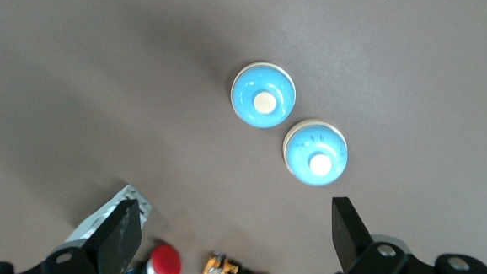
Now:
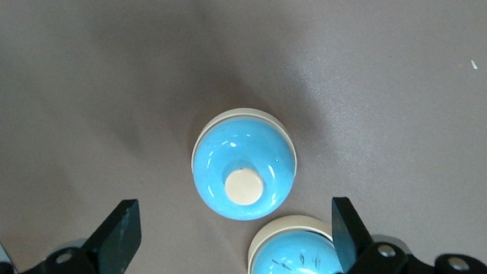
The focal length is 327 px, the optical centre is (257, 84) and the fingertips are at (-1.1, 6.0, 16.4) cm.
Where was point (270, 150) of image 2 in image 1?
[274, 80]
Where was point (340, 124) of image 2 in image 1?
[315, 55]
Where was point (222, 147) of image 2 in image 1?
[247, 85]
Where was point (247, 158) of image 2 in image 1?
[262, 88]
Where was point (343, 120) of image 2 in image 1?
[316, 53]
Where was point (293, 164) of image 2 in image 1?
[291, 86]
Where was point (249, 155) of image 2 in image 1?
[263, 86]
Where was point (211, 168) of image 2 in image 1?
[244, 99]
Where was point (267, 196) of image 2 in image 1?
[280, 105]
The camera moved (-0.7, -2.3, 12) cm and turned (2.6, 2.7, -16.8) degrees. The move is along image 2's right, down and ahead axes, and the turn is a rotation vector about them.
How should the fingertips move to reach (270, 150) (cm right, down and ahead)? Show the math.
Match in image 1: (274, 80)
Lens distortion: small
Without the rotation = (274, 80) rotated by (-2.6, -2.7, 16.8) degrees = (257, 97)
Disparity in y = 97 - 150 = -53 px
Pixels from centre = 97 - 84 = 13 px
Depth = (focal length · move down - pixels from centre · move ahead) / disparity = (327 · (-2.3) - 13 · 12) / (-53) = (-752.1 - 156) / (-53) = -908.1 / (-53) = 17.1 cm
Right of the camera = (x - centre x) · depth / focal length = (270 - 257) · 17.1 / 327 = 0.7 cm
Down from the camera = (y - centre y) · depth / focal length = (150 - 84) · 17.1 / 327 = 3.5 cm
From the fingertips = (right, down, depth) - fingertips = (0.7, 3.5, 17.1) - (-1.1, 6.0, 16.4) = (1.8, -2.5, 0.7) cm
Between the fingers? no
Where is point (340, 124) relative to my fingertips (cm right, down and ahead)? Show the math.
Match in image 1: (315, 55)
Lens distortion: small
Without the rotation = (315, 55) rotated by (-2.6, -2.7, 16.8) degrees = (303, 85)
Disparity in y = 85 - 124 = -39 px
Pixels from centre = 85 - 84 = 1 px
Depth = (focal length · move down - pixels from centre · move ahead) / disparity = (327 · (-2.3) - 1 · 12) / (-39) = (-752.1 - 12) / (-39) = -764.1 / (-39) = 19.6 cm
Right of the camera = (x - centre x) · depth / focal length = (340 - 257) · 19.6 / 327 = 5.0 cm
Down from the camera = (y - centre y) · depth / focal length = (124 - 84) · 19.6 / 327 = 2.4 cm
From the fingertips = (right, down, depth) - fingertips = (5.0, 2.4, 19.6) - (-1.1, 6.0, 16.4) = (6.1, -3.6, 3.2) cm
Between the fingers? no
